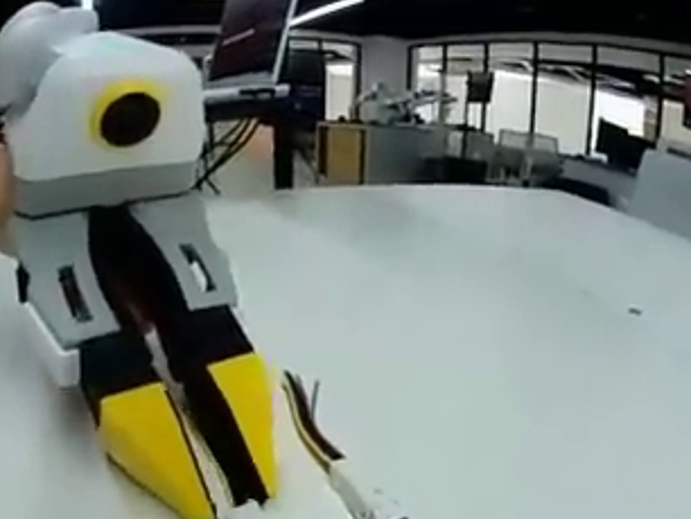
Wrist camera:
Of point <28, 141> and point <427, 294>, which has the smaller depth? Point <28, 141>
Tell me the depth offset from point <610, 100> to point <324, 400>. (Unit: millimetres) -4718 millimeters
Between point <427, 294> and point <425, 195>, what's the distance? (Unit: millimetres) 435 millimeters
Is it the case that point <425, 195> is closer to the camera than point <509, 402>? No
